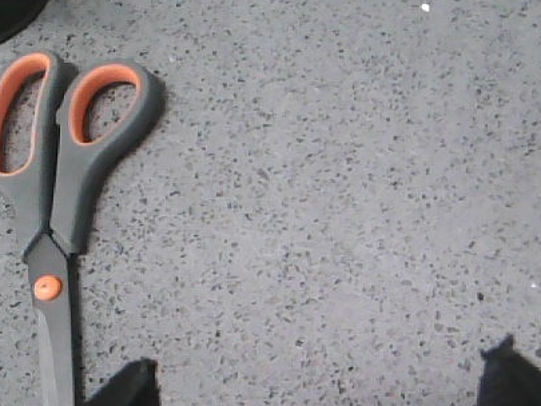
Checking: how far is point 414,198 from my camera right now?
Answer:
25.4 cm
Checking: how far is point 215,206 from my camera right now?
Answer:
26.8 cm
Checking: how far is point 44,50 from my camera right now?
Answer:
31.2 cm
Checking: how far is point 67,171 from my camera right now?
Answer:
27.7 cm
